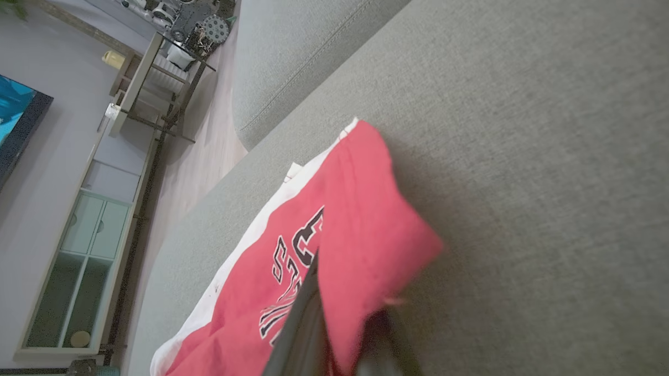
- Can you tell how far the surface at (503, 224) is from the camera?
- about 119 millimeters
- Depth estimate for the surface at (481, 328), please.
- about 110 millimeters
- Tell me the distance from the viewpoint to the surface at (438, 278).
- about 130 millimeters
- The surface at (76, 159) is how far from the camera?
- about 2085 millimeters
- The surface at (402, 105) and the surface at (239, 104): which one is nearer to the camera?
- the surface at (402, 105)
